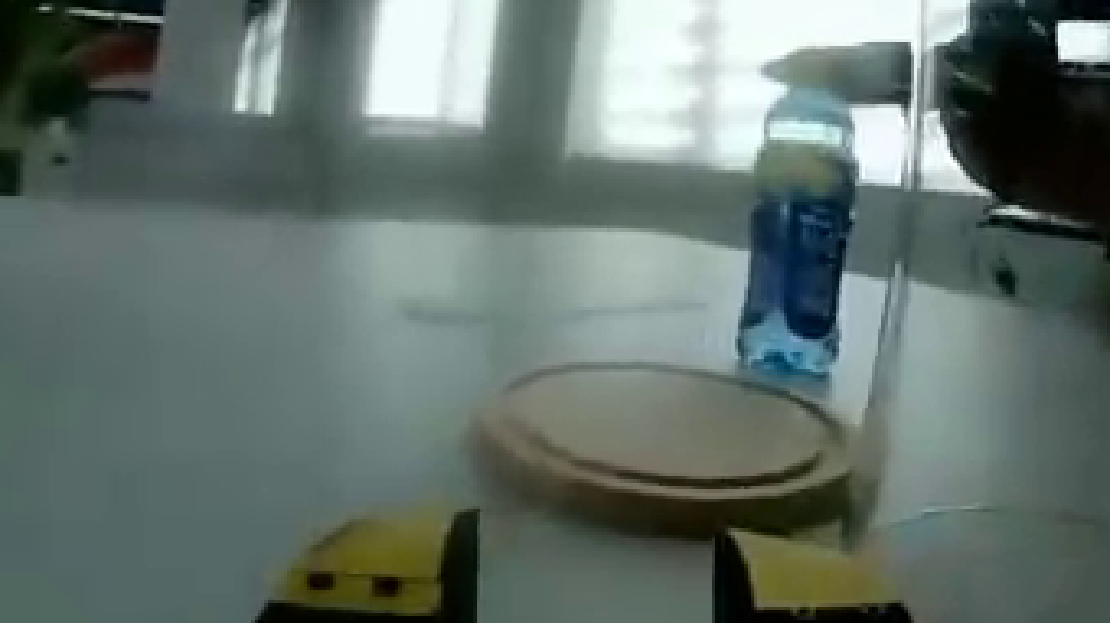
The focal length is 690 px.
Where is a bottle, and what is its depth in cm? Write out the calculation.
Pixel: (808, 171)
Edges: (752, 226), (846, 236)
Size in pixels = √((846 - 752)² + (236 - 226)²) = 95 px
Physical size ≈ 6.5 cm
Depth = focal length × physical size / size in pixels = 690 × 6.5 / 95 = 47.2 cm
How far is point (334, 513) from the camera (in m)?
0.221
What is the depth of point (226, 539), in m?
0.184
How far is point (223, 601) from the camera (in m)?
0.152
